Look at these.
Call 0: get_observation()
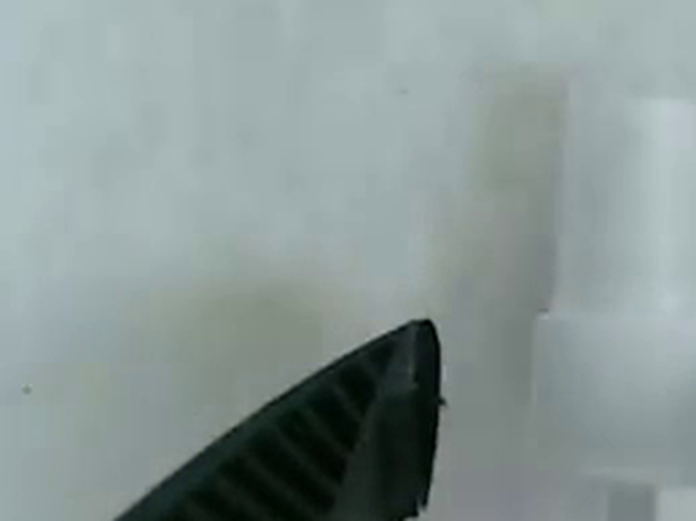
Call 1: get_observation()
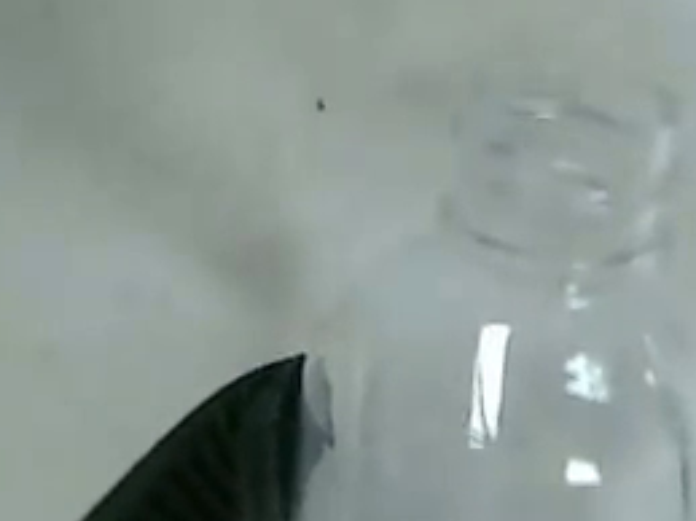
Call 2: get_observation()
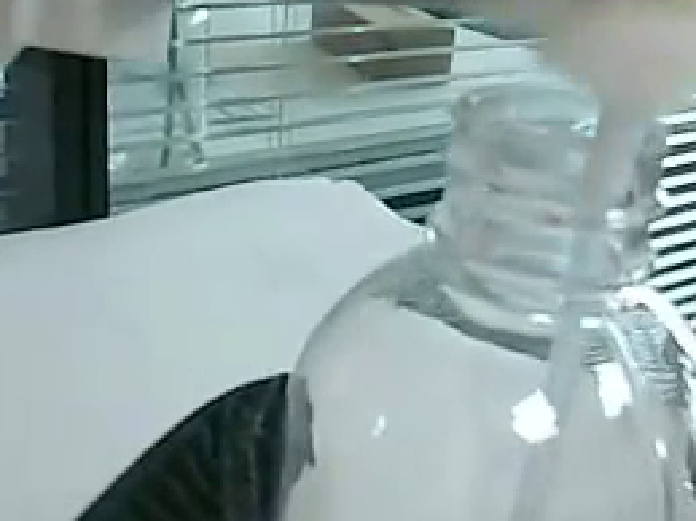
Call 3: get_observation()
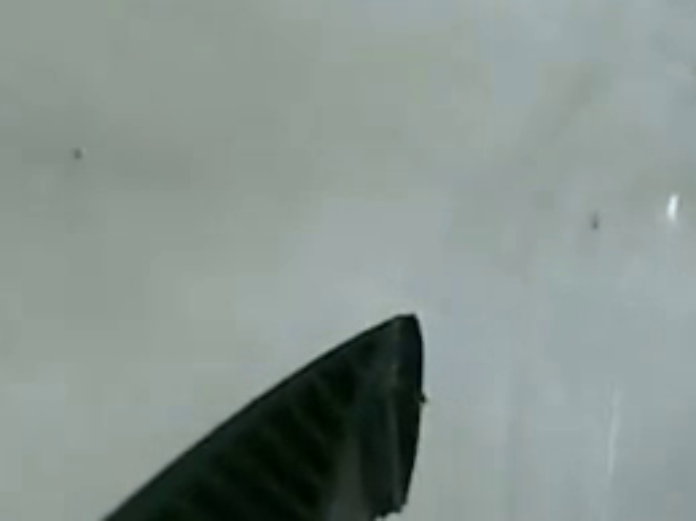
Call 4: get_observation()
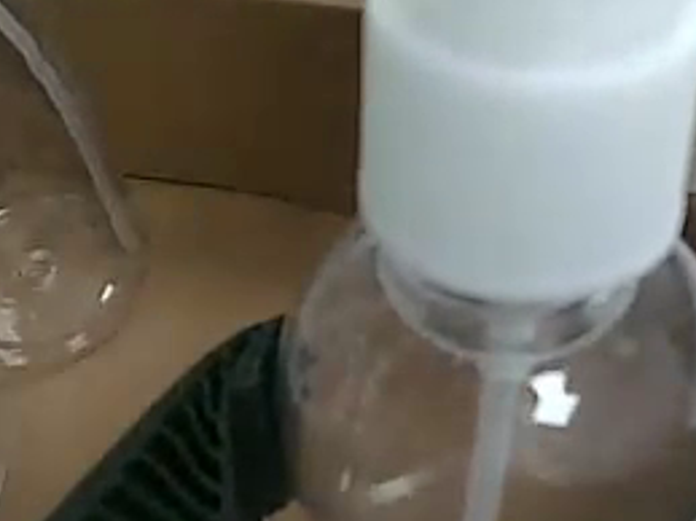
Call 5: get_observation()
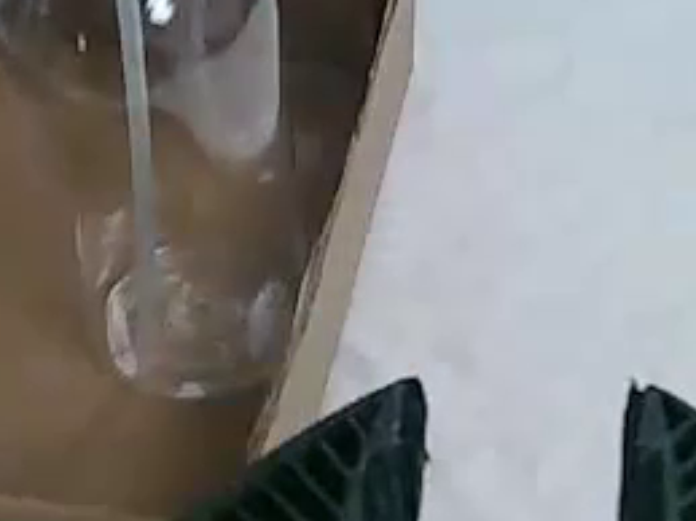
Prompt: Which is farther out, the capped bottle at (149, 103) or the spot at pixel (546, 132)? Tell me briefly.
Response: The spot at pixel (546, 132).

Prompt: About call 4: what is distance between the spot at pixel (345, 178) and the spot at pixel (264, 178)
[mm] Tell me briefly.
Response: Around 19 mm, point to point.

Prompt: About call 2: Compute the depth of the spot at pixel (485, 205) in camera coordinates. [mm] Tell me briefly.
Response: 110 mm or so.

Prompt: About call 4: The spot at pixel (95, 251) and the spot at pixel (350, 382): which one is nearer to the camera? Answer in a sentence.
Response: The nearer one is the spot at pixel (350, 382).

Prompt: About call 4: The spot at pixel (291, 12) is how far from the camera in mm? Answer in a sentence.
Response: It's 213 mm away.

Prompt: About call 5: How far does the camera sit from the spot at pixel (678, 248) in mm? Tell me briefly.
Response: 271 mm from the camera.

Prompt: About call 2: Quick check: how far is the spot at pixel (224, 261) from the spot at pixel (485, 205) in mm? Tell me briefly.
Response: Approximately 685 mm.

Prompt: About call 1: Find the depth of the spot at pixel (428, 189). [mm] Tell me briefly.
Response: About 134 mm from the camera.

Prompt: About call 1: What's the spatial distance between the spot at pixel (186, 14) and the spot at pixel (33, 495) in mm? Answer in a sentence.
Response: The distance is about 73 mm.

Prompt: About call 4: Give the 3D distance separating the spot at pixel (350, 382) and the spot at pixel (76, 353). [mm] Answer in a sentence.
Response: They're about 133 mm apart.

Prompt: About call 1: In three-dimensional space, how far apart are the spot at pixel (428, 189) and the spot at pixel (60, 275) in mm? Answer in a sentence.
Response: They're about 48 mm apart.

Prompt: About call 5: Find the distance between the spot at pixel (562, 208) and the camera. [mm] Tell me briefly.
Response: Maybe 280 mm.

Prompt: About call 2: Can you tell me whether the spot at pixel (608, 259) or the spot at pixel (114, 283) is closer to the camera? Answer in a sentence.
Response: The spot at pixel (608, 259) sits closer.

